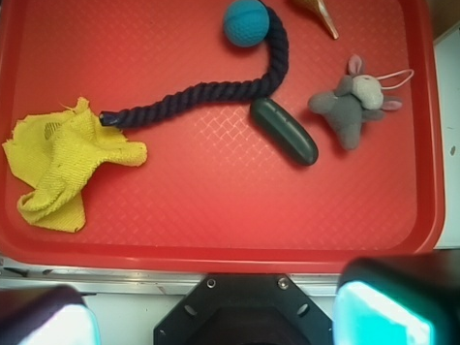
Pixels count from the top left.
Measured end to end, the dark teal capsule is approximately 2.8 inches.
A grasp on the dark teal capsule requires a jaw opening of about 1.0 inches.
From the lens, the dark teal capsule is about 10.6 inches away.
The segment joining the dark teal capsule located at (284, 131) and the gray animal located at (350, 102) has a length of 2.4 inches.
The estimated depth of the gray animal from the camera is 10.4 inches.
